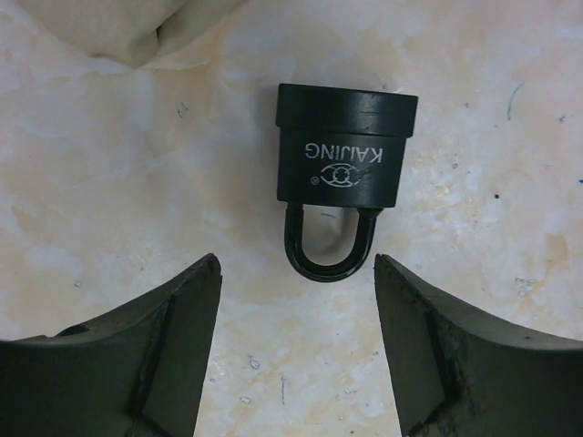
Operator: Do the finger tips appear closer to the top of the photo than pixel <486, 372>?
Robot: Yes
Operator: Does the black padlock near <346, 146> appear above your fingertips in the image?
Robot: Yes
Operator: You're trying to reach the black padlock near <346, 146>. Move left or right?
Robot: Right
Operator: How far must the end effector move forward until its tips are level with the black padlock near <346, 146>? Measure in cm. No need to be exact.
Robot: 3 centimeters
